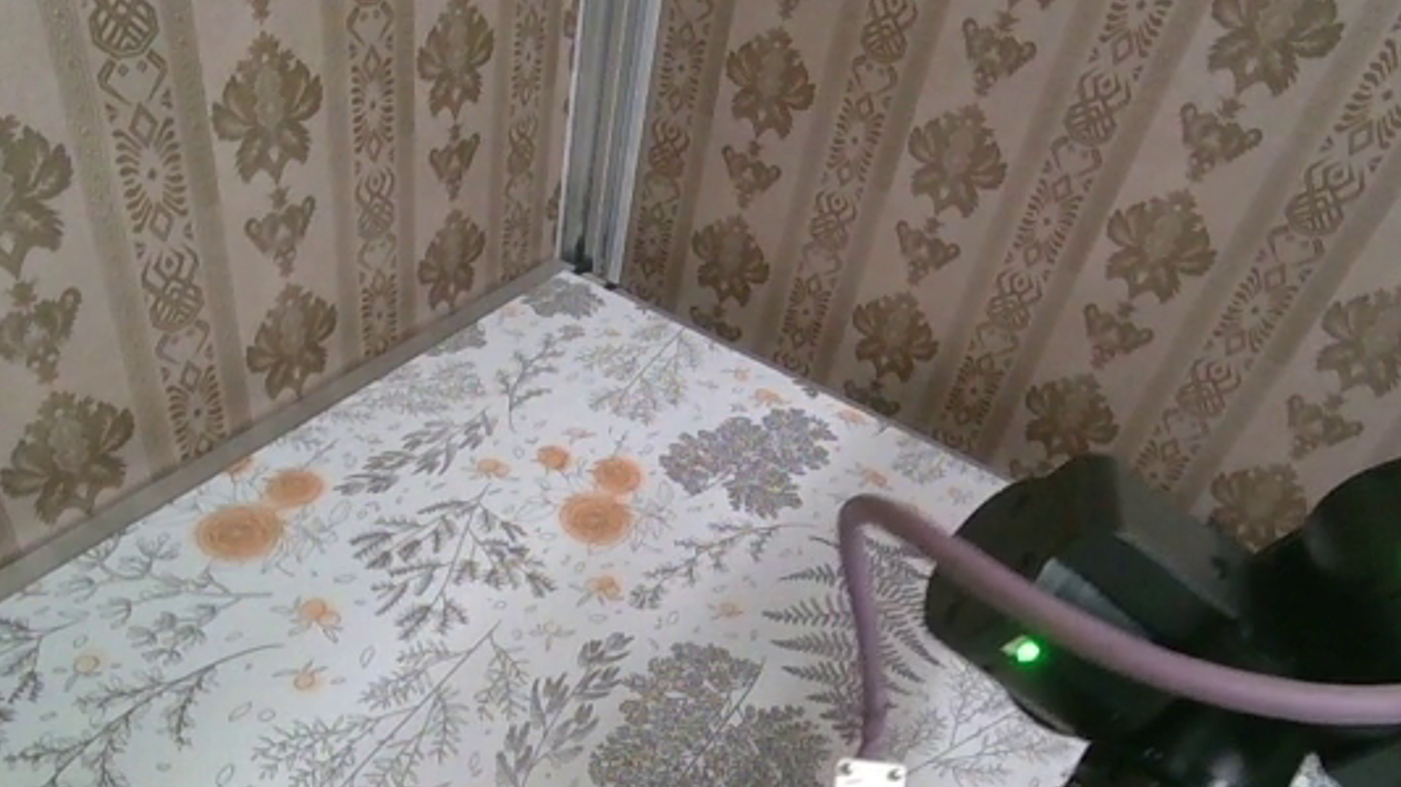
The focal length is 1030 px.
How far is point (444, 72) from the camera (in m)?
0.608
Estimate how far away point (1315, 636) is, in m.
0.281
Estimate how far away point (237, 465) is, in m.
0.546
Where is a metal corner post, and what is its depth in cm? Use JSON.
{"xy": [609, 77], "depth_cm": 72.7}
